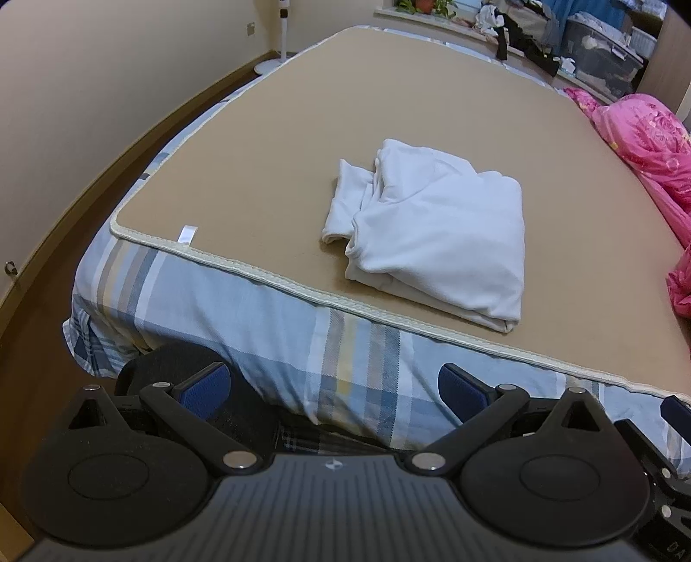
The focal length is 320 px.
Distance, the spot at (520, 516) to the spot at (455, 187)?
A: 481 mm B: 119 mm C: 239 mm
A
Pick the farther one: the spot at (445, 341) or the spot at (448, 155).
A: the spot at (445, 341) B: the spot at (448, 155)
B
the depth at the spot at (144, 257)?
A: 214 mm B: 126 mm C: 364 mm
C
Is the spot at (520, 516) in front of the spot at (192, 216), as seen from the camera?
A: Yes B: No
A
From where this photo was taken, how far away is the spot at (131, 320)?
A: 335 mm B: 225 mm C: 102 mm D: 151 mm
A
